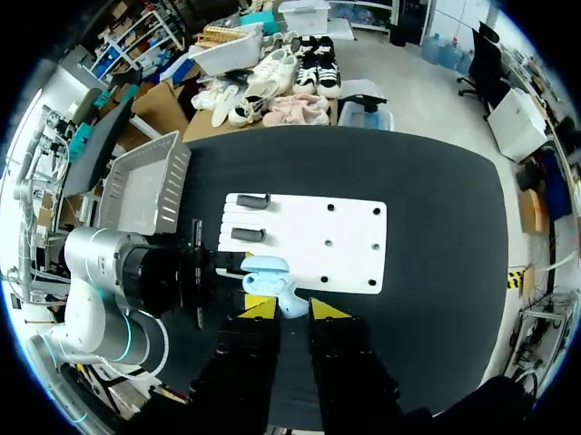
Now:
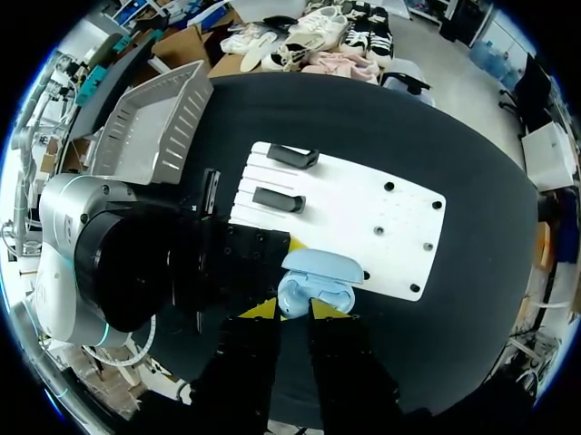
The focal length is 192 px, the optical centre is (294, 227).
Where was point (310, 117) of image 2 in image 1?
[265, 167]
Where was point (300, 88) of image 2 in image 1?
[257, 144]
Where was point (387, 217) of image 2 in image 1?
[333, 231]
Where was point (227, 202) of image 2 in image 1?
[213, 241]
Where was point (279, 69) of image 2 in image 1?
[243, 121]
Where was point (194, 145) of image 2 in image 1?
[183, 201]
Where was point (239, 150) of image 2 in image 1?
[217, 202]
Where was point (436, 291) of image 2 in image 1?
[394, 283]
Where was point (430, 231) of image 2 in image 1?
[375, 233]
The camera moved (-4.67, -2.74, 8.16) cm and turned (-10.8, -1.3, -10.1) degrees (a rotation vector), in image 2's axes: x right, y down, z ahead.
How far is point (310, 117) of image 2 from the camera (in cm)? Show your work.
Same point in image 1: (265, 167)
Lens distortion: too large to triangulate
Estimated depth ≈ 25.8 cm
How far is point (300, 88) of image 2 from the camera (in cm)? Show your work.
Same point in image 1: (257, 144)
Lens distortion: too large to triangulate
Estimated depth ≈ 26.2 cm
